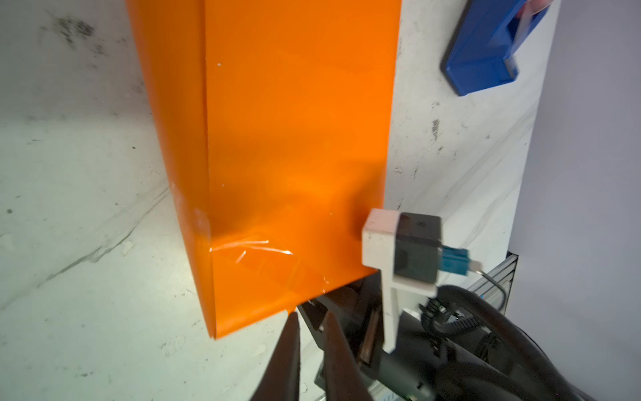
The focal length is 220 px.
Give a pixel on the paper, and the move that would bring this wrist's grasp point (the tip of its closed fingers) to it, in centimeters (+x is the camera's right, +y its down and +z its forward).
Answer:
(294,139), offset (-1.0, -8.1, 3.1)

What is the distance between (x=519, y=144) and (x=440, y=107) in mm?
294

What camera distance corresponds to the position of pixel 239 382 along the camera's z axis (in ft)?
0.785

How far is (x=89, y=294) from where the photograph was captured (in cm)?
15.8

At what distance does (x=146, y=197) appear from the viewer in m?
0.162

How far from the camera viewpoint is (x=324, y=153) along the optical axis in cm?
13.6

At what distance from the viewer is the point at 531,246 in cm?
57.1

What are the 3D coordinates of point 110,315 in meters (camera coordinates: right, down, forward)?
(-0.152, 0.082, 0.168)

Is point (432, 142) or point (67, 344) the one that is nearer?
point (67, 344)

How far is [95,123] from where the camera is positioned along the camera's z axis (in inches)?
5.54

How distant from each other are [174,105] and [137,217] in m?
0.102

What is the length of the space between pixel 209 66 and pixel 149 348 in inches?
8.35

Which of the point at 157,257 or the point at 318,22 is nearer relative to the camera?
the point at 318,22

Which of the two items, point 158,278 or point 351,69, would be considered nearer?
point 351,69

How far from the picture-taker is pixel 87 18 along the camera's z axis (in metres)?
0.129

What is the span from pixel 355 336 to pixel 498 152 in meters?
0.439

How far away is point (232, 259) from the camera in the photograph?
11.9 centimetres

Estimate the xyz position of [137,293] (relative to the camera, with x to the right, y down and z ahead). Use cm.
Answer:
(-13.6, 6.8, 17.3)
